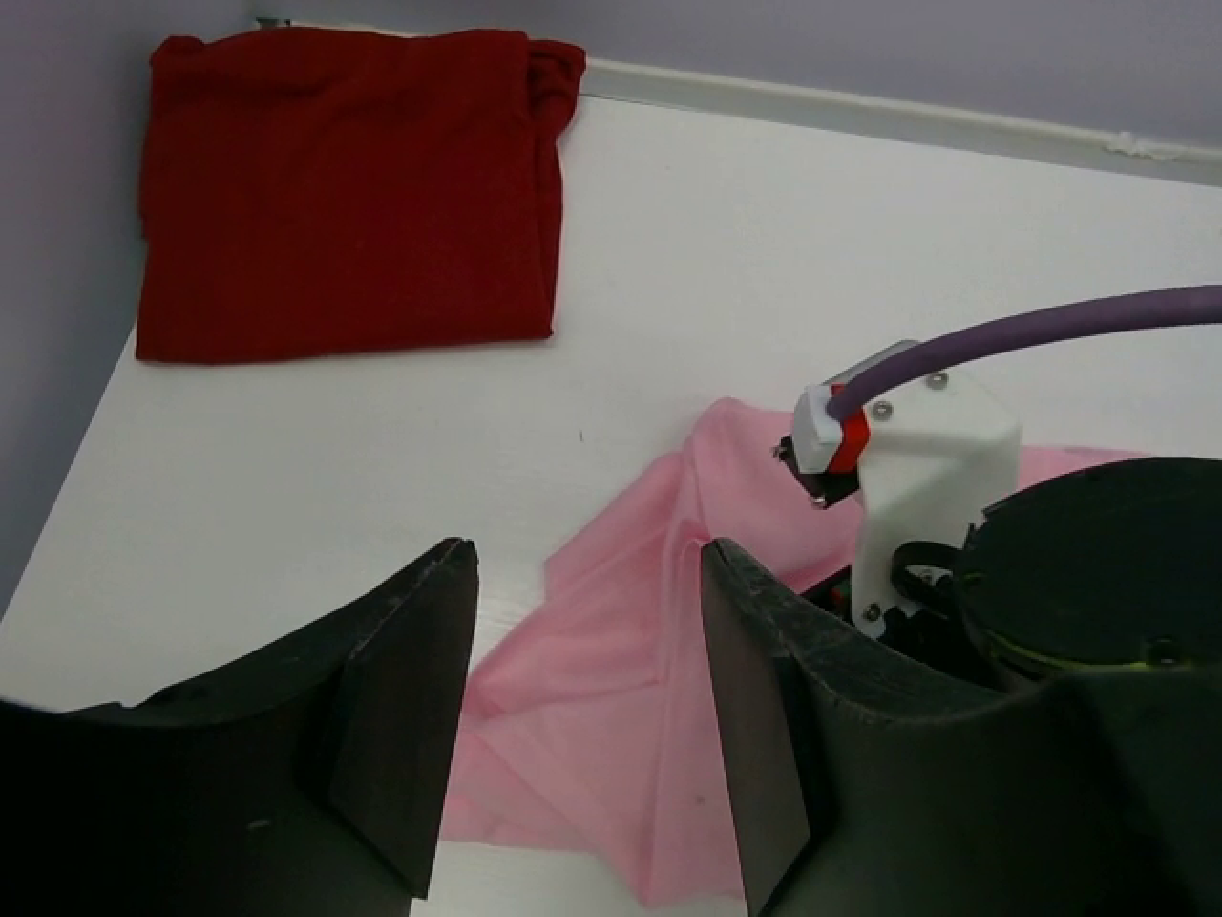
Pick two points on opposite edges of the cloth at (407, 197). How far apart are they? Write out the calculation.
True size: about 25.1 cm
Endpoints: (139, 192), (561, 200)
Size in the image = sqrt((561 - 139)^2 + (200 - 192)^2) = 422 px
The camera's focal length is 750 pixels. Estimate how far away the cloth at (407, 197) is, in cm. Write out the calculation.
Distance = focal length * true size / size in the image = 750 * 25.1 / 422 = 44.6 cm
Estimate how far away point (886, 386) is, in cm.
19.3
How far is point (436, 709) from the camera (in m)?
0.113
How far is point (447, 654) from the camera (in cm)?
12.0
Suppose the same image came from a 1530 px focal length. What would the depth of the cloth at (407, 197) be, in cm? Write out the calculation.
Distance = focal length * true size / size in the image = 1530 * 25.1 / 422 = 91.0 cm
